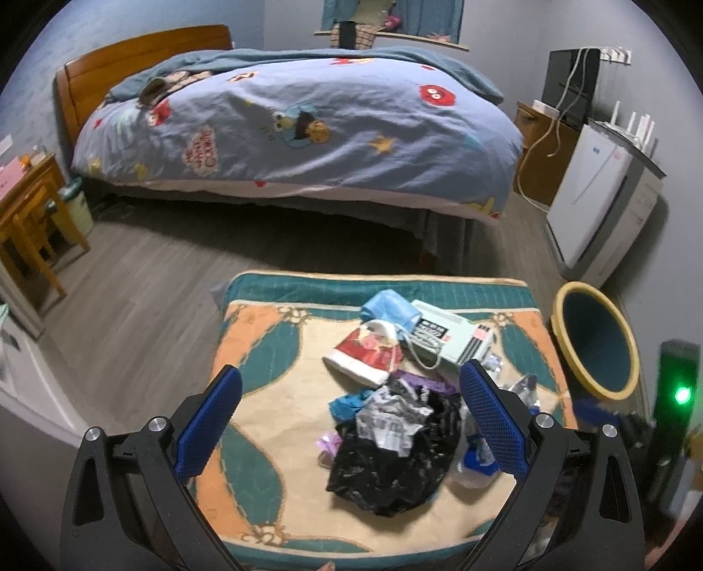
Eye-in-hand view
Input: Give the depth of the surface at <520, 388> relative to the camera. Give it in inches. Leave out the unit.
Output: 10
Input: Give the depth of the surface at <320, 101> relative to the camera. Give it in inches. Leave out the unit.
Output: 19
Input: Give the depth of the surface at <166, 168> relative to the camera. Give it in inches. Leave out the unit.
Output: 27
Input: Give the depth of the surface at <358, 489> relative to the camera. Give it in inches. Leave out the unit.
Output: 7
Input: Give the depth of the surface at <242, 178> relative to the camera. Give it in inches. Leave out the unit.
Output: 25
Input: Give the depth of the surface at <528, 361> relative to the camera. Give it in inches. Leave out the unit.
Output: 13
